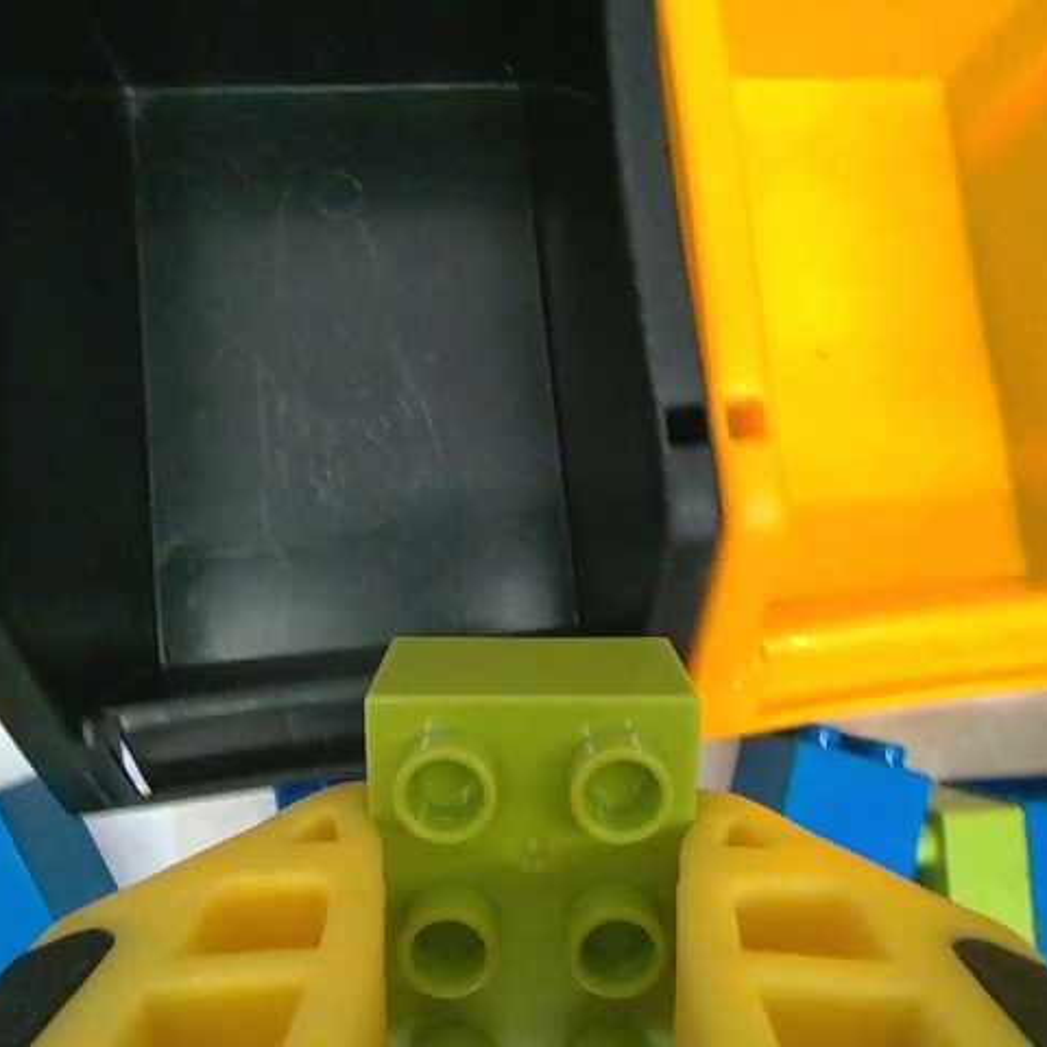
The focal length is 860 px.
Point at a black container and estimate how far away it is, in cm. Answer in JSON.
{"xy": [310, 369], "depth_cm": 20.8}
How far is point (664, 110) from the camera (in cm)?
14.5
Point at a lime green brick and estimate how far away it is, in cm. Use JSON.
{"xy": [528, 762], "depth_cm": 7.6}
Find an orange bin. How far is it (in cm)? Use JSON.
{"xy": [960, 208], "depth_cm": 23.6}
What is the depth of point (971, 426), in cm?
22.8
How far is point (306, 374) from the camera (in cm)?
20.8
